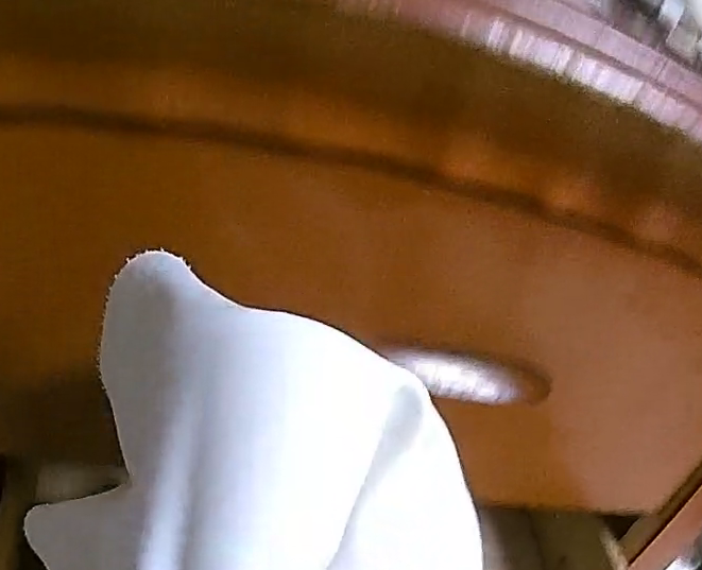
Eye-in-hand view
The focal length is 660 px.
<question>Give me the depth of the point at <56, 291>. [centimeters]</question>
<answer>20.1 centimetres</answer>
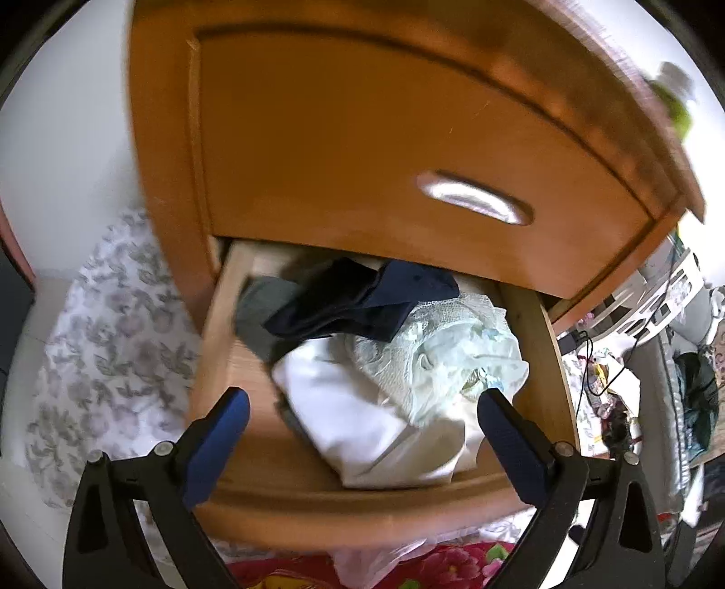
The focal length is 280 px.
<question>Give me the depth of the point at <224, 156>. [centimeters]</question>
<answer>13.4 centimetres</answer>
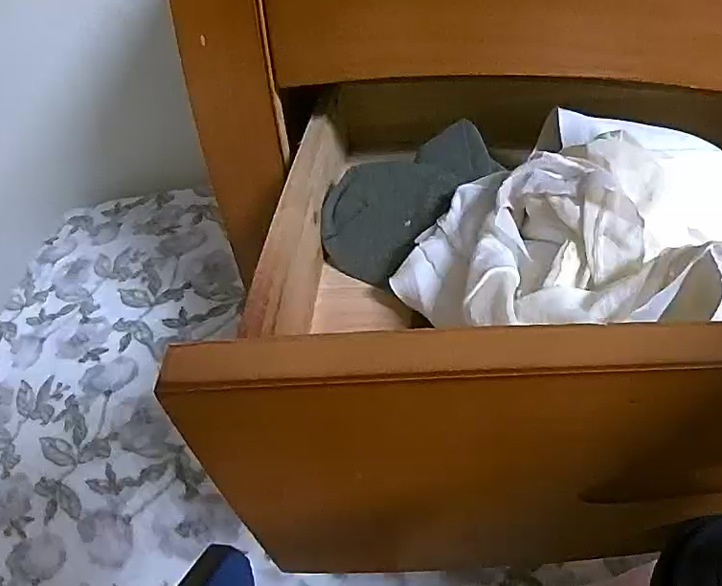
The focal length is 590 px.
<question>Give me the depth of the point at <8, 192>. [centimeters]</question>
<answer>83.5 centimetres</answer>
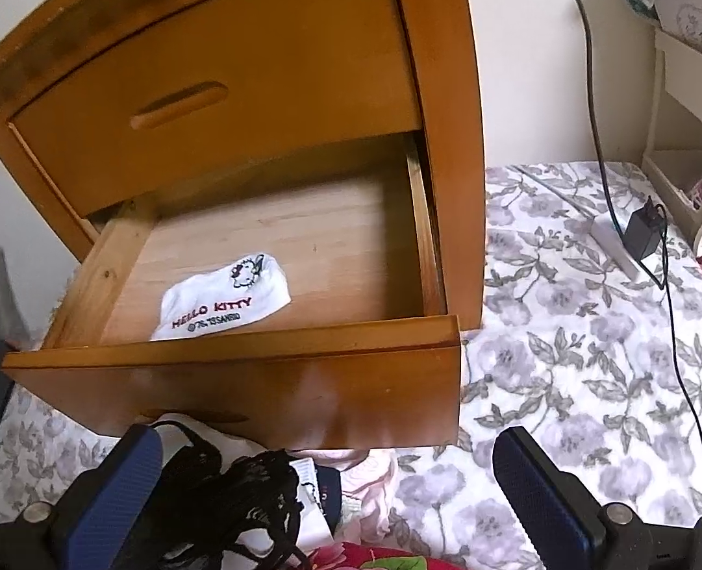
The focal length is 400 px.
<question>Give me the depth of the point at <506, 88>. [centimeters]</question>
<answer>58.5 centimetres</answer>
